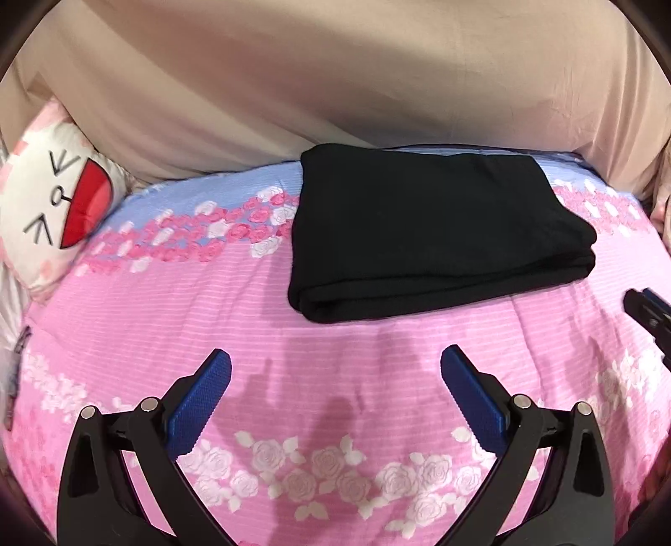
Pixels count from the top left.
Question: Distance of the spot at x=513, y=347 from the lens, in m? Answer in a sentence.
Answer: From the lens, the spot at x=513, y=347 is about 0.154 m away.

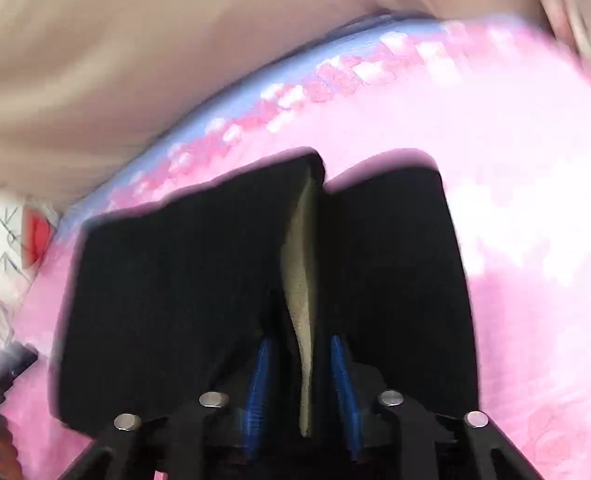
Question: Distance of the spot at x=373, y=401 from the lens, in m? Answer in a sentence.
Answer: From the lens, the spot at x=373, y=401 is about 0.073 m away.

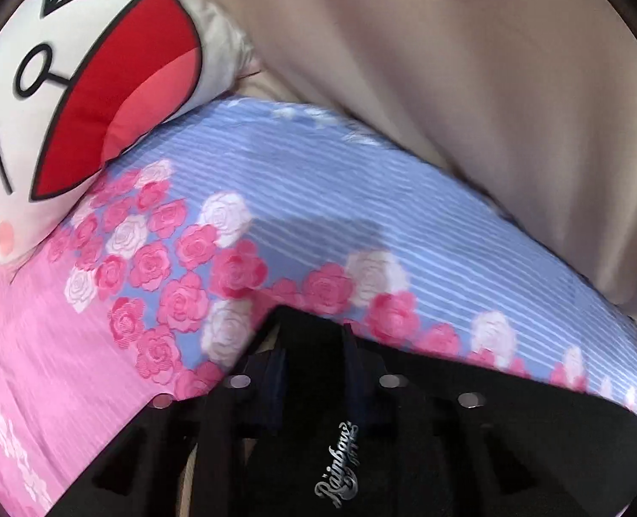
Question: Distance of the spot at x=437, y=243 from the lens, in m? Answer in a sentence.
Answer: From the lens, the spot at x=437, y=243 is about 0.157 m away.

